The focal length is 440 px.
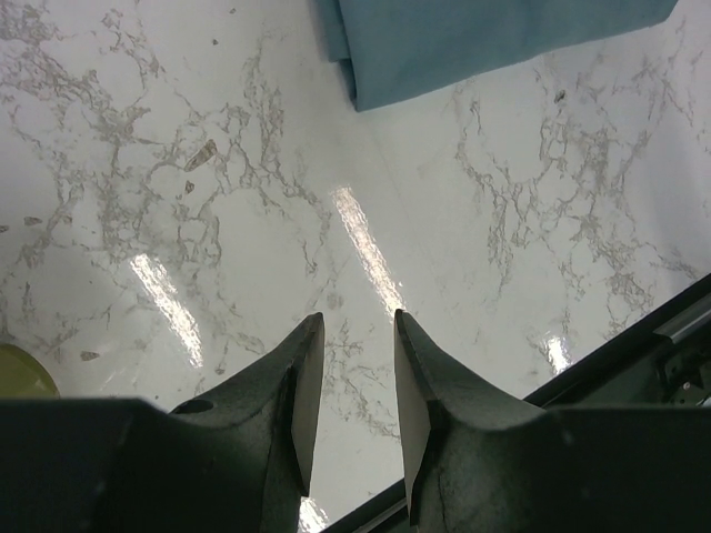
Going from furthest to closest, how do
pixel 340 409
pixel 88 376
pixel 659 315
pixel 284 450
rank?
pixel 659 315
pixel 340 409
pixel 88 376
pixel 284 450

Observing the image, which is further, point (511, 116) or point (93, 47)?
point (511, 116)

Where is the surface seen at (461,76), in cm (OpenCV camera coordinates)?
(7.1, -13.7, 30.8)

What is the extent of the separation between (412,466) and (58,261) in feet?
0.870

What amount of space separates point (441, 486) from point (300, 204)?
0.840 feet

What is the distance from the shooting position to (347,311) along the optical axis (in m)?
0.327

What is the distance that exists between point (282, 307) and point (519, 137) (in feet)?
0.749

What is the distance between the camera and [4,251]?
25.7 centimetres

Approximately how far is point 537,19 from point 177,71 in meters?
0.252

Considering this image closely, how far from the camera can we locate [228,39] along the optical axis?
0.274 metres

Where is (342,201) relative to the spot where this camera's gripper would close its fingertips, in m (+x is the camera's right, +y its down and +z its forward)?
(-0.012, -0.067, 0.164)

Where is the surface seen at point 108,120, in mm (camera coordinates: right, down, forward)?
(-154, -90, 262)

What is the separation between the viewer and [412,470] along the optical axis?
9.8 cm

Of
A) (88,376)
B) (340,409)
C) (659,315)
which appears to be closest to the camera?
(88,376)

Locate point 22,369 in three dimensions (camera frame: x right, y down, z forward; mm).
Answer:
(-192, 57, 243)

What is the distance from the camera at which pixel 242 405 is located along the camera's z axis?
0.073 meters

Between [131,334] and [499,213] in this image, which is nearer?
[131,334]

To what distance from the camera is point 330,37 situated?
0.936ft

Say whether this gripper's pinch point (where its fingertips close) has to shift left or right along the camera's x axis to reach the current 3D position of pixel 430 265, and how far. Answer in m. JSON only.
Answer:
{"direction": "right", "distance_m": 0.055}

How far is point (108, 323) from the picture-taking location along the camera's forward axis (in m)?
0.281

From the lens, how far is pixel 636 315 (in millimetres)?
415

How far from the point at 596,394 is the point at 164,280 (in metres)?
0.393

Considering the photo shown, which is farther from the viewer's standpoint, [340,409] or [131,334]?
[340,409]

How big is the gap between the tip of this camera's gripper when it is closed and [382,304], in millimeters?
187

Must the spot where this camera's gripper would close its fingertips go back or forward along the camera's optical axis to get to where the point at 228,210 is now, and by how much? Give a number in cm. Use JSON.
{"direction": "forward", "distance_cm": 14.2}

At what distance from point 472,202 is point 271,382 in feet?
0.944

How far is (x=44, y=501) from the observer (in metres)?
0.029
